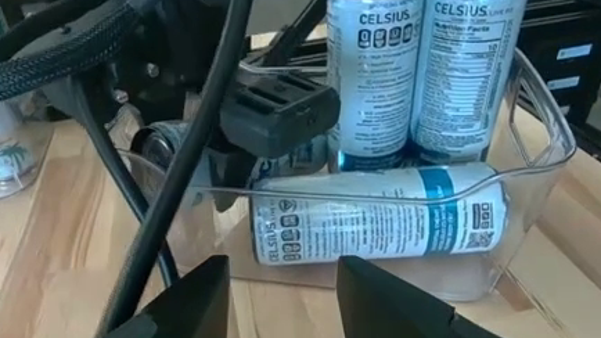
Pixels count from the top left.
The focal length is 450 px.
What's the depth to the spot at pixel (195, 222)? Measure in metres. It's roughly 0.350 m from the lens.
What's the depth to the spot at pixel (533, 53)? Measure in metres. It's roughly 0.622 m from the lens.
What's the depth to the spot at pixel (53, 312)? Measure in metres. It's roughly 0.280 m from the lens.
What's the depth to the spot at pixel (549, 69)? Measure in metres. It's roughly 0.639 m from the lens.
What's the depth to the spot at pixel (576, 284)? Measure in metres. It's roughly 0.293 m from the lens.
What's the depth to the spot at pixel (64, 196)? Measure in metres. It's roughly 0.386 m from the lens.
